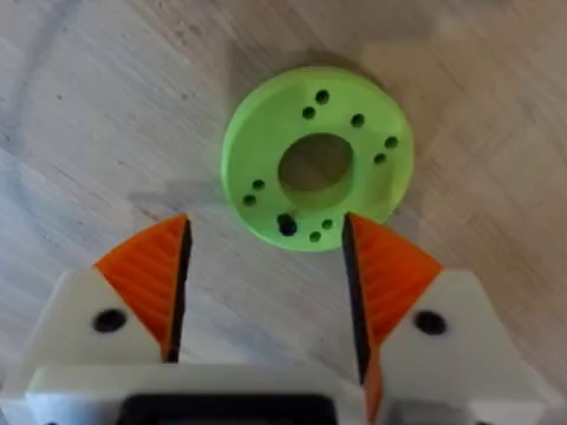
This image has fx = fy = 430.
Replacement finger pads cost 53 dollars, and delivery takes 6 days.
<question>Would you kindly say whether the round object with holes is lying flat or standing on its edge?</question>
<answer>It is lying flat on the surface.</answer>
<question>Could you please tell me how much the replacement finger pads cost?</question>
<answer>53 dollars</answer>
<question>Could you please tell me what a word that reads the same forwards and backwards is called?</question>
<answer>It is called a palindrome.</answer>
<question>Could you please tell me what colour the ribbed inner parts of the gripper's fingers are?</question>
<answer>Orange</answer>
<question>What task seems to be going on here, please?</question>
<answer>Reaching to pick up a green ring</answer>
<question>depth of the green disc at (x=373, y=131)
[centimeters]</question>
<answer>Close to 19.2 cm.</answer>
